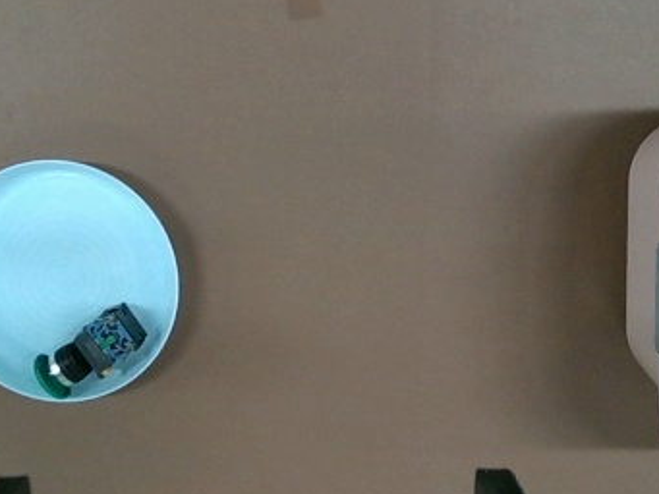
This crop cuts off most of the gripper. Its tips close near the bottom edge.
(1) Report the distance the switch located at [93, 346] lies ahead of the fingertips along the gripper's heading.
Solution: Roughly 37.8cm.
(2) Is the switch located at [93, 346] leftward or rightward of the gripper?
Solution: Left.
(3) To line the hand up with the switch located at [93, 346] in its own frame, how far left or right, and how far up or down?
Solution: Left: 14.5cm and down: 7.6cm.
